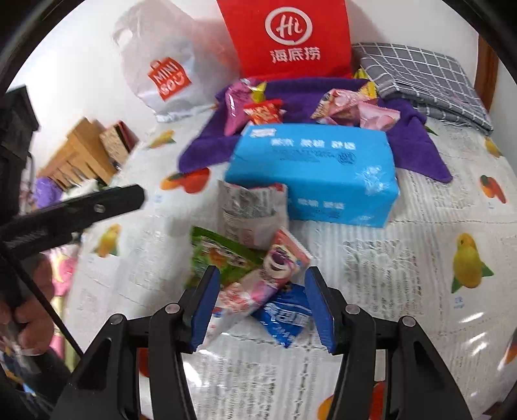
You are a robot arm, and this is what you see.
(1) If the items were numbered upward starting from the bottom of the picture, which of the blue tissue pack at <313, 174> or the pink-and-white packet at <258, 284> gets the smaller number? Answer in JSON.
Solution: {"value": "the pink-and-white packet"}
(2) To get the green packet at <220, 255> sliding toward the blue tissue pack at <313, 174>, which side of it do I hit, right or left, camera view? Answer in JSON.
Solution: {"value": "left"}
